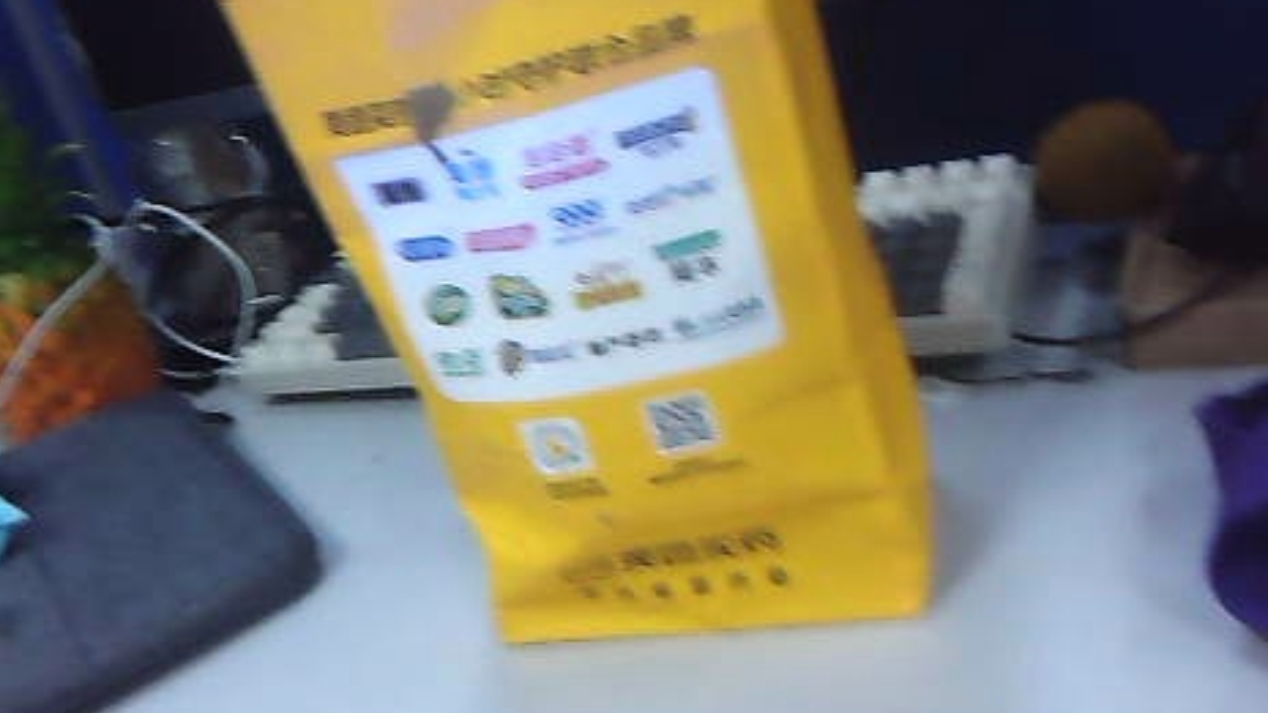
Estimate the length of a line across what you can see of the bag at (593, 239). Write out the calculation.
Real size ≈ 15.2 cm
Opposite edges: (384, 317), (845, 146)
Size in the image = √((845 − 384)² + (317 − 146)²) = 492 px
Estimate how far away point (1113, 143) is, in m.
0.565
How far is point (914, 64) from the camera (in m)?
0.685
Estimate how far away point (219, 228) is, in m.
0.785
